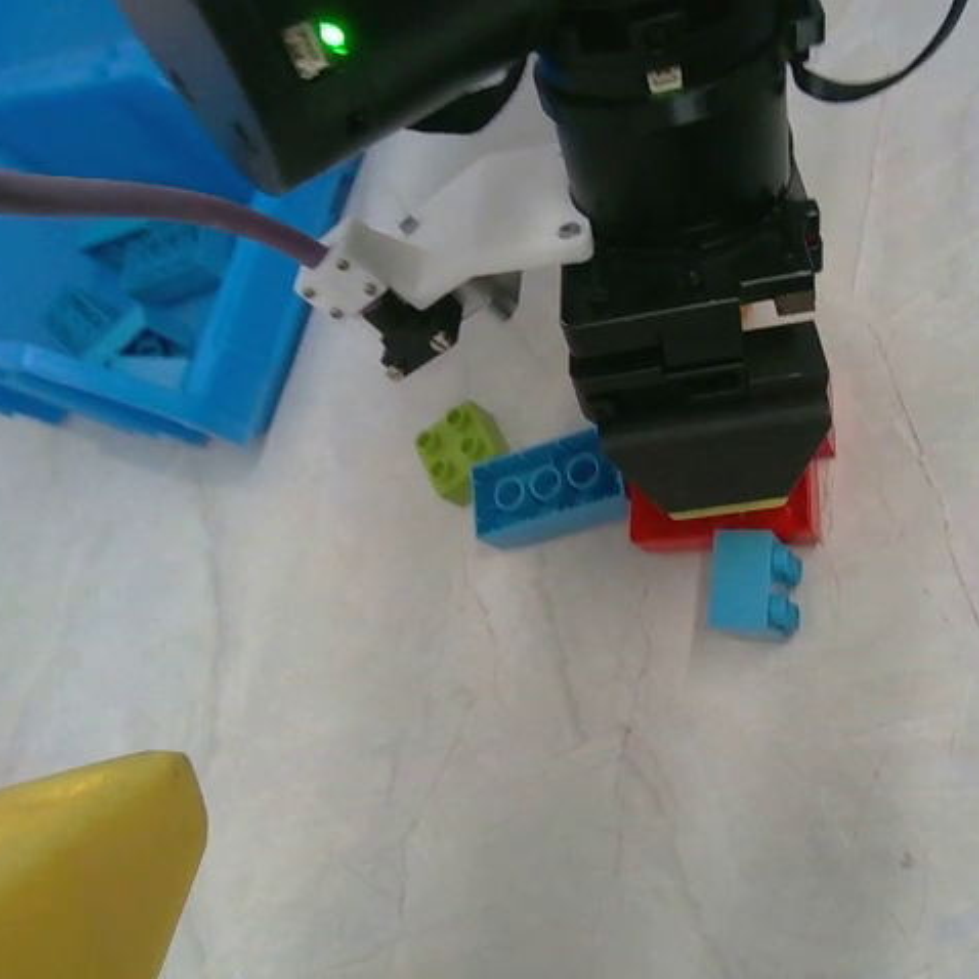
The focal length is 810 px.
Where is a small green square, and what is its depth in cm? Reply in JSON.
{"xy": [465, 437], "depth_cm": 32.9}
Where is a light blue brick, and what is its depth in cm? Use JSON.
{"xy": [756, 570], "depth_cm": 25.5}
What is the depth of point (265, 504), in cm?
39.9
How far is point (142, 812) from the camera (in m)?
0.082
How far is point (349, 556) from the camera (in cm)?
36.6
